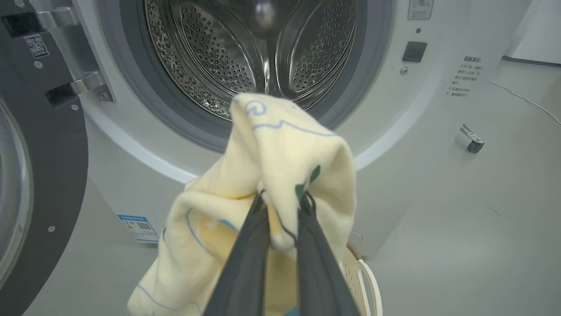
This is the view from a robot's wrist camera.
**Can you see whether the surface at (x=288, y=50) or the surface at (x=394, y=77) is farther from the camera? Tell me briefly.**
The surface at (x=288, y=50) is more distant.

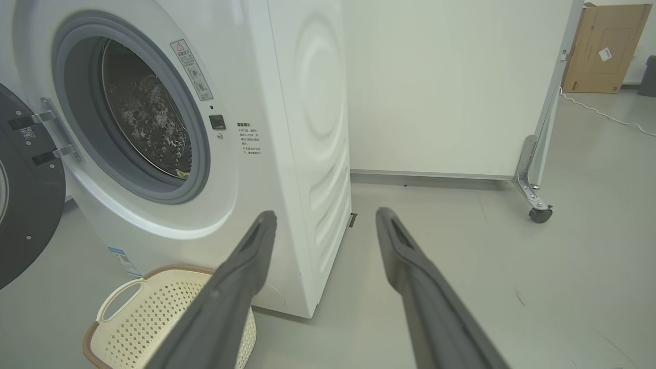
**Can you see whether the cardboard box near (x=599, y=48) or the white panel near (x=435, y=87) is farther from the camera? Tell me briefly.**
The cardboard box is more distant.

